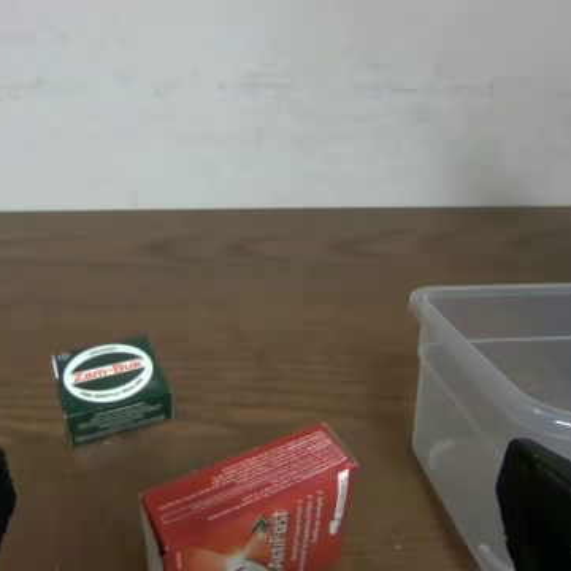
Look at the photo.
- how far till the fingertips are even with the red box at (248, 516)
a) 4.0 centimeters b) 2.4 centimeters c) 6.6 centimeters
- c) 6.6 centimeters
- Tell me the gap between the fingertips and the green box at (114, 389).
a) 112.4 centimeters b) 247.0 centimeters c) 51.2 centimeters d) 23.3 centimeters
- d) 23.3 centimeters
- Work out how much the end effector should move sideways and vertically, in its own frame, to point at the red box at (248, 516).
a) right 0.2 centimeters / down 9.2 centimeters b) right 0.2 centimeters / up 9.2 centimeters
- a) right 0.2 centimeters / down 9.2 centimeters
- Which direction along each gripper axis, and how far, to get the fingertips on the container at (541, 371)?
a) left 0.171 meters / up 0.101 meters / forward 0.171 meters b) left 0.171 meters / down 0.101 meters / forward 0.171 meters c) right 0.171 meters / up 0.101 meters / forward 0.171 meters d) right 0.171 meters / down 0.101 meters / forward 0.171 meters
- d) right 0.171 meters / down 0.101 meters / forward 0.171 meters
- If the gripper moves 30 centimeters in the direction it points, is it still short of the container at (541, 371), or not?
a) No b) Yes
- a) No
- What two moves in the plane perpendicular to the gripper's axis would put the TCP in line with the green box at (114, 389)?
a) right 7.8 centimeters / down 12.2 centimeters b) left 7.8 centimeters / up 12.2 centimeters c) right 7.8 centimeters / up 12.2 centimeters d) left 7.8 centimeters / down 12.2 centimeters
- d) left 7.8 centimeters / down 12.2 centimeters
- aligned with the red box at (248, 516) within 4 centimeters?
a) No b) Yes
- a) No
